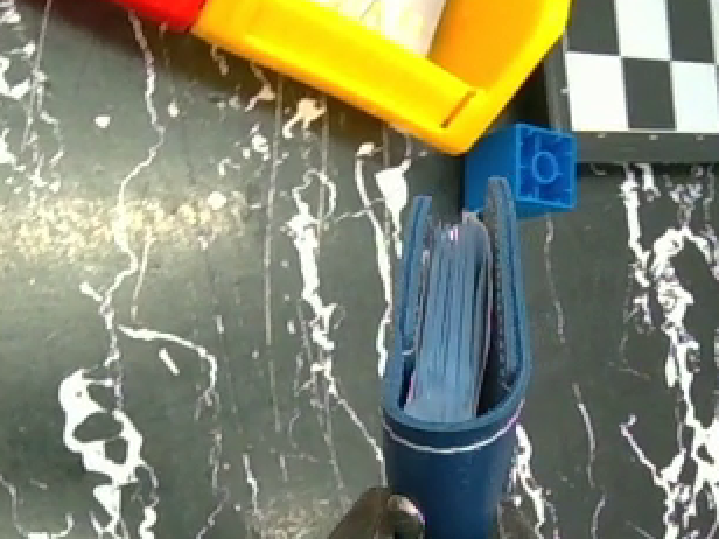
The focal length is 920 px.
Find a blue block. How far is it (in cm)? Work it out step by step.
Location: (528, 155)
Endpoints: (465, 171), (575, 171)
Span in the image = 575 - 465 = 110 px
Real span ~ 4.8 cm
Distance from the camera = focal length * real span / span in the image = 920 * 4.8 / 110 = 40.1 cm
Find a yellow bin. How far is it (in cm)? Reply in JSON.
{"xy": [503, 24], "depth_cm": 36.1}
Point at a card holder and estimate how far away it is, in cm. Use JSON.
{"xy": [461, 358], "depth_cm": 11.9}
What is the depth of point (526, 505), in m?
0.442
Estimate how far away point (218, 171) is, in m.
0.352
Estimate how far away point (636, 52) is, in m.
0.449
